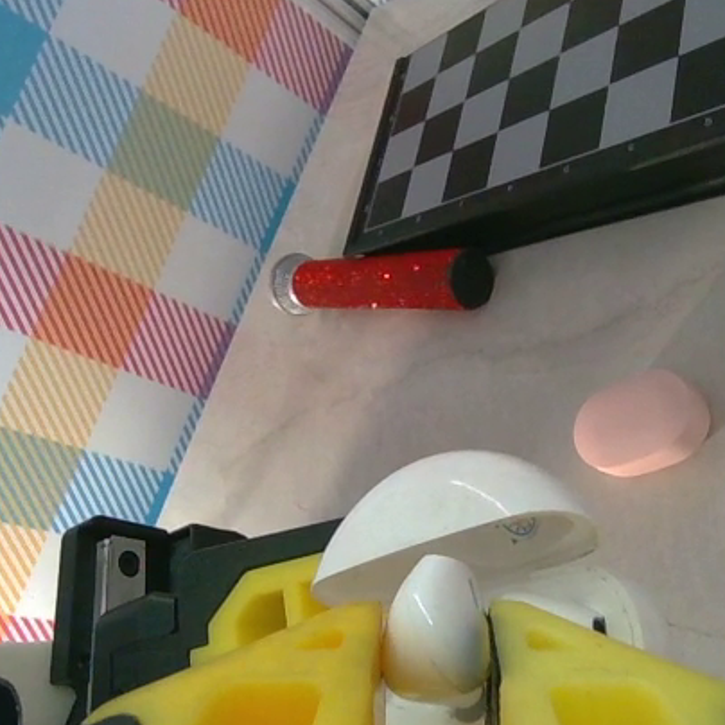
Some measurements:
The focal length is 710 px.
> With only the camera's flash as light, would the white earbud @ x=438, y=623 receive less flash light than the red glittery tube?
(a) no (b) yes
(a) no
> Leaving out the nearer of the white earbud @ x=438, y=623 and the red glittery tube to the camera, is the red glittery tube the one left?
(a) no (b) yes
(b) yes
